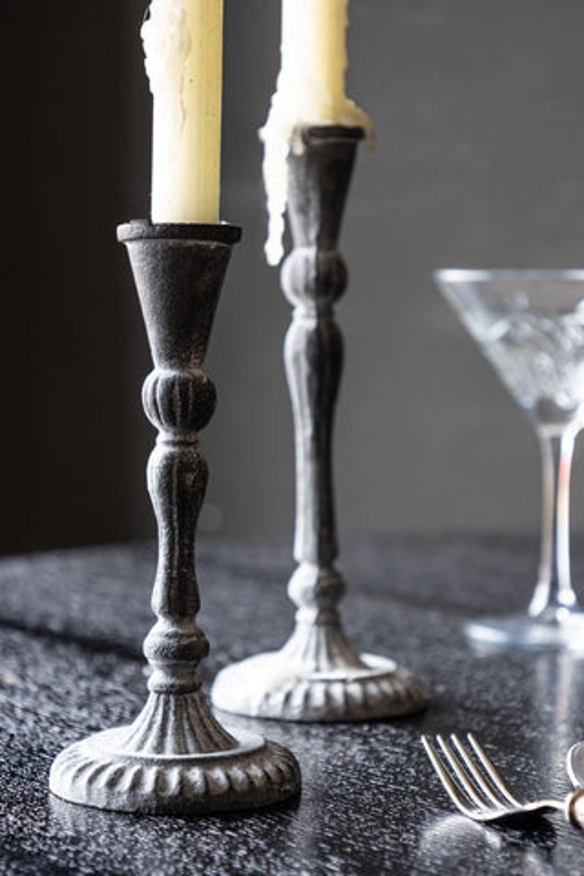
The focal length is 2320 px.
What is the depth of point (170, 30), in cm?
78.6
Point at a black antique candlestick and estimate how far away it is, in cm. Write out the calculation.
Location: (172, 648)
Endpoints: (172, 813), (177, 227)
Size in the image = √((177 - 172)² + (813 - 227)²) = 586 px
Physical size ≈ 20.1 cm
Depth = focal length × physical size / size in the image = 2320 × 20.1 / 586 = 79.6 cm
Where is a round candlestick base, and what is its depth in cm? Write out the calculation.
Location: (172, 774)
Endpoints: (52, 772), (298, 778)
Size in the image = √((298 - 52)² + (778 - 772)²) = 246 px
Physical size ≈ 8.4 cm
Depth = focal length × physical size / size in the image = 2320 × 8.4 / 246 = 79.2 cm
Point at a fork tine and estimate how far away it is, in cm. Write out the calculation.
Location: (446, 778)
Endpoints: (422, 736), (468, 816)
Size in the image = √((468 - 422)² + (816 - 736)²) = 92 px
Physical size ≈ 3.2 cm
Depth = focal length × physical size / size in the image = 2320 × 3.2 / 92 = 80.7 cm
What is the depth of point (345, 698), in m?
0.94
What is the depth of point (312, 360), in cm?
95.9
